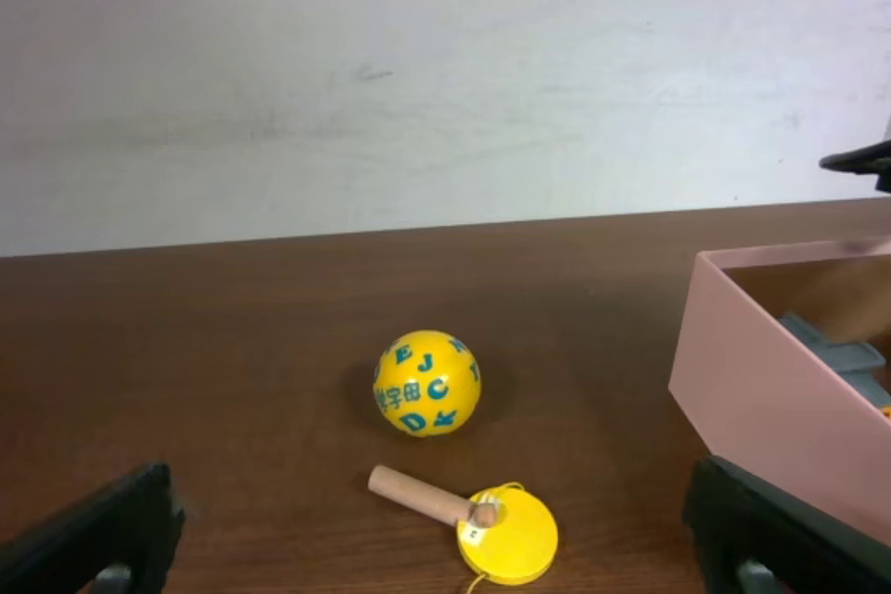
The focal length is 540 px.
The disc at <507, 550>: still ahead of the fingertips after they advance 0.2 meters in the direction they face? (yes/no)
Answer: No
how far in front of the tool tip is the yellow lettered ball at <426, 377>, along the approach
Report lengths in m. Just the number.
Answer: 0.196
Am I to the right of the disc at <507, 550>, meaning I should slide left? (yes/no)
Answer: No
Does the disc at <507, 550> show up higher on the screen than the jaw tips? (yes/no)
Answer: No
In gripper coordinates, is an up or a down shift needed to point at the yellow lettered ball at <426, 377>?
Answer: down
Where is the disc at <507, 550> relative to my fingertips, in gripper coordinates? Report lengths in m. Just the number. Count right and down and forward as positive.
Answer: (0.034, 0.149, 0.106)
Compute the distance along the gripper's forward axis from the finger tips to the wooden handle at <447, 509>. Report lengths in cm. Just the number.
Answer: 12.8
